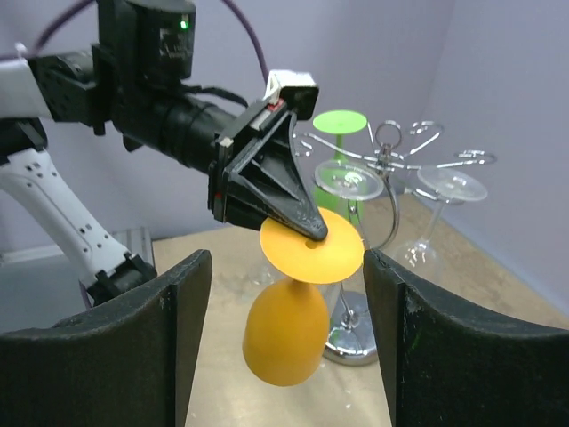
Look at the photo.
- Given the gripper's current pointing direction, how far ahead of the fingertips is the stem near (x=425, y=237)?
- 142 millimetres
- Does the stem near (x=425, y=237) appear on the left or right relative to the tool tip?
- right
